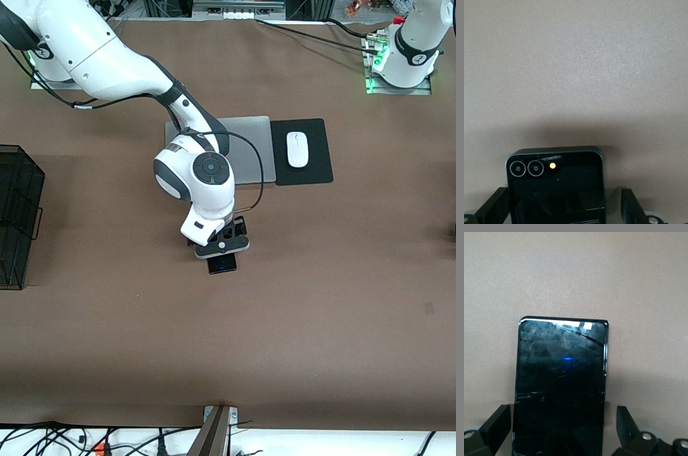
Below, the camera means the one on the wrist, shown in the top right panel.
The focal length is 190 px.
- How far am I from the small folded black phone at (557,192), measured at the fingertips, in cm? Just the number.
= 2.8
